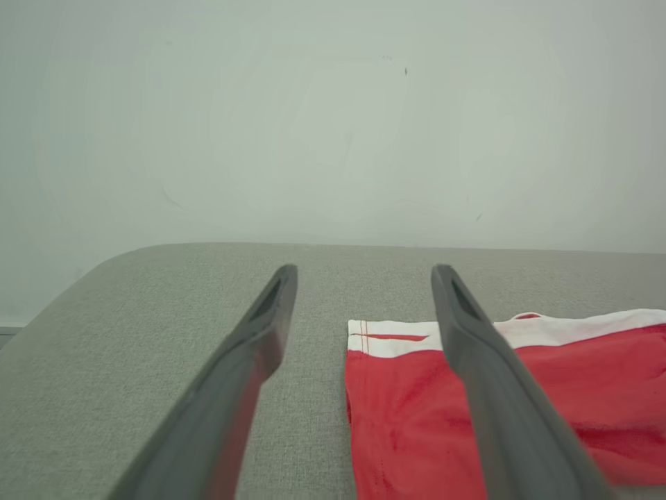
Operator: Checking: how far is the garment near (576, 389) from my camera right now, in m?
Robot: ~0.215 m
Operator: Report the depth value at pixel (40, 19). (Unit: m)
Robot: ~0.498 m
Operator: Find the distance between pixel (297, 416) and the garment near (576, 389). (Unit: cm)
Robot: ~19.9 cm
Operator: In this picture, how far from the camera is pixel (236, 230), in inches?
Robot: ~25.3 in
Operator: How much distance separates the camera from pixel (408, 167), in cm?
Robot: ~59.9 cm
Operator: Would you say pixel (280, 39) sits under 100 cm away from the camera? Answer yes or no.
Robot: yes
